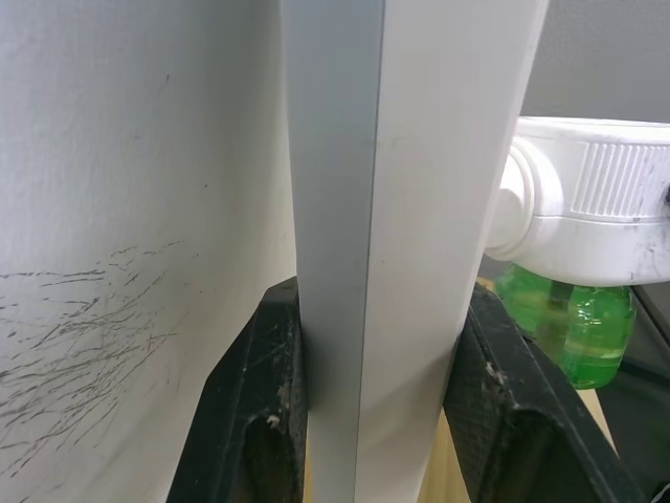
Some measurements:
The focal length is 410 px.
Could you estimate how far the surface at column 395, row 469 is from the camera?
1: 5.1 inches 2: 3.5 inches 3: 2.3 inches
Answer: 2
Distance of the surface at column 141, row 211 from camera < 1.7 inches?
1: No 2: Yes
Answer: 1
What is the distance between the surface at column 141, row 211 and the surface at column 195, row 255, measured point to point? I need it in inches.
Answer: 0.9 inches
